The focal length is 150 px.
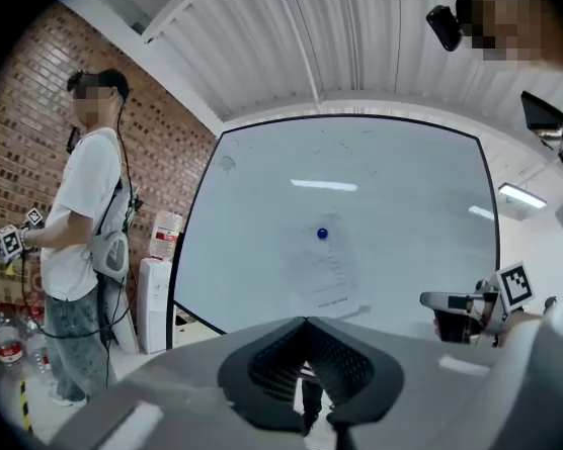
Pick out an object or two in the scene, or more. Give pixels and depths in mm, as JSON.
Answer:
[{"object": "paper", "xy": [324, 274], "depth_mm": 377}]

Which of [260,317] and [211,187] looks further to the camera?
[211,187]

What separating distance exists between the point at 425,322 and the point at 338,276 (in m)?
0.270

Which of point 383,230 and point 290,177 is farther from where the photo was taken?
point 290,177

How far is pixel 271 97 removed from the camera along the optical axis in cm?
150.6

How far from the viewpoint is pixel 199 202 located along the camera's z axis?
0.609 metres

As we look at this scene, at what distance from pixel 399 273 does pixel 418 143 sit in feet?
1.383

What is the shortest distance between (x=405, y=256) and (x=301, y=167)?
15.76 inches

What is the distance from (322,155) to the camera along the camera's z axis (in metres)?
0.460

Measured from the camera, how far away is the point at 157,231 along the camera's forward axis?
184.0 cm

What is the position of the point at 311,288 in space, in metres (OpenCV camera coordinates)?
(0.078, 0.170, 0.379)

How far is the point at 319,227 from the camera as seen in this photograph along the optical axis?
411 millimetres

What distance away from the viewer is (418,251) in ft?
0.984

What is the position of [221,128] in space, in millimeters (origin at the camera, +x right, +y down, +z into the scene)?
(-879, -1385, 1977)

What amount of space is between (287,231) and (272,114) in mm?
1694

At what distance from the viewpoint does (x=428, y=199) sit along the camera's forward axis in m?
0.315

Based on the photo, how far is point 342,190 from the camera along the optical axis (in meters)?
0.412

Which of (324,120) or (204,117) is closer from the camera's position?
(324,120)
